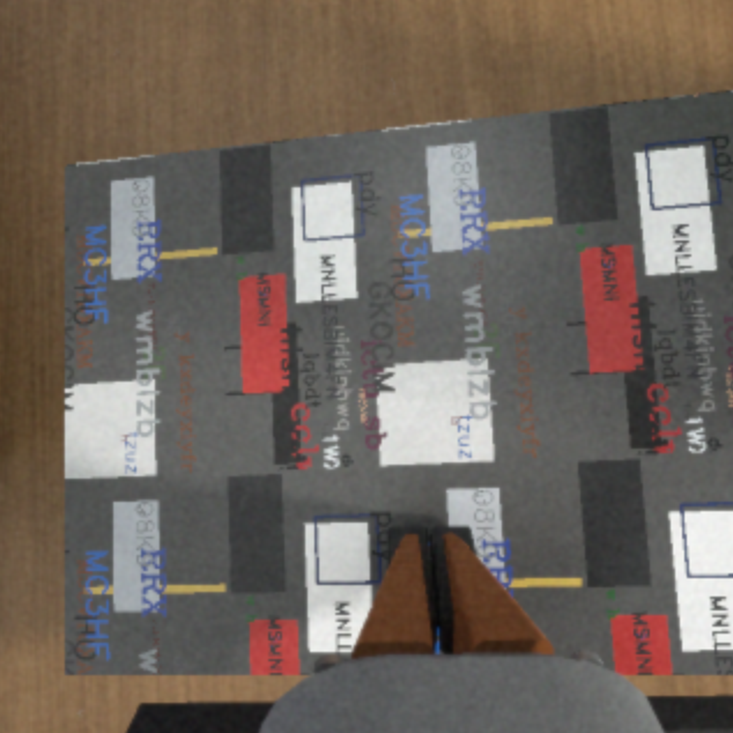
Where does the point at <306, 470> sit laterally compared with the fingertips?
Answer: Left: 0.03 metres.
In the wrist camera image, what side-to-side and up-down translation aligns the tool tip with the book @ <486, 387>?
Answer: Right: 0.01 metres, up: 0.03 metres.
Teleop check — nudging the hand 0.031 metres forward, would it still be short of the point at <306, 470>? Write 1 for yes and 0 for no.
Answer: 0
